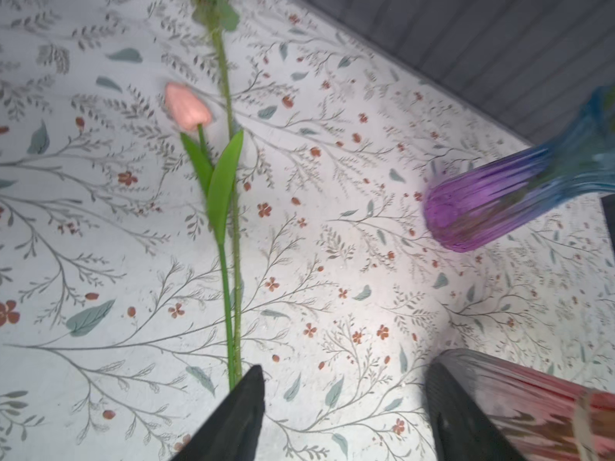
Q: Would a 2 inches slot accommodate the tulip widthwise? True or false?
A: True.
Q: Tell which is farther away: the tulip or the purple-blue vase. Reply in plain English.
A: Comparing the purple-blue vase and the tulip, the more distant object is the purple-blue vase.
